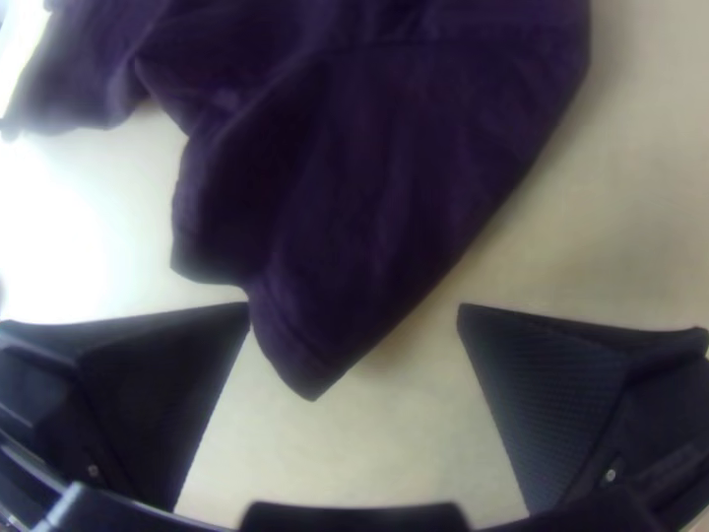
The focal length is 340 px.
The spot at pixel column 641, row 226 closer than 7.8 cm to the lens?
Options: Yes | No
No
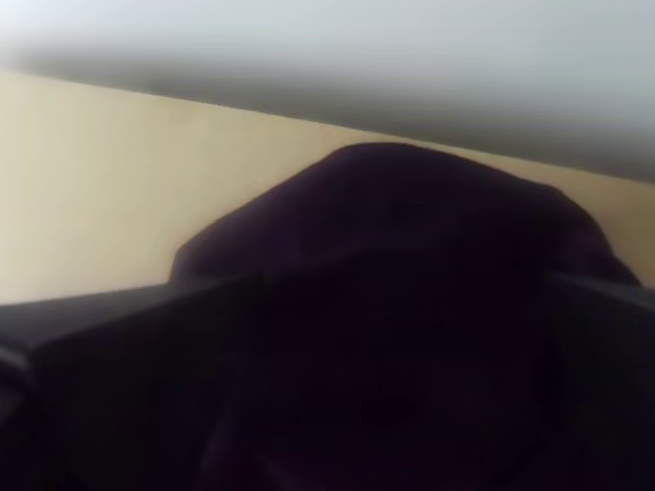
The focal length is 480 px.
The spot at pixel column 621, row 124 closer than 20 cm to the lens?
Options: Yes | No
No
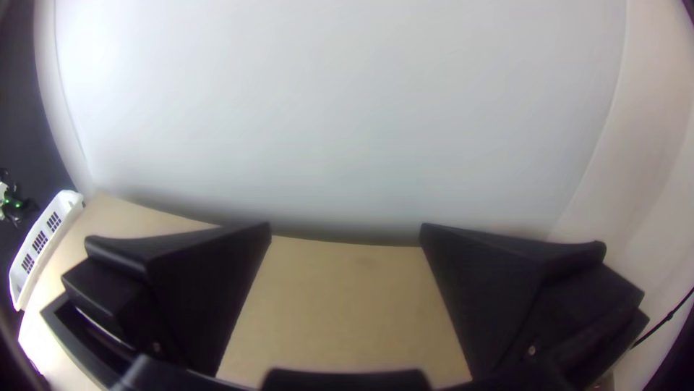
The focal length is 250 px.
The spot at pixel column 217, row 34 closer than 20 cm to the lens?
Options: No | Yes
No
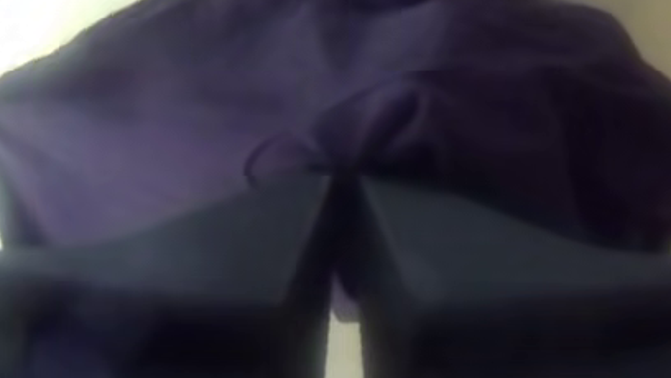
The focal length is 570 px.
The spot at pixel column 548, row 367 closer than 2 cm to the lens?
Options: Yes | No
No
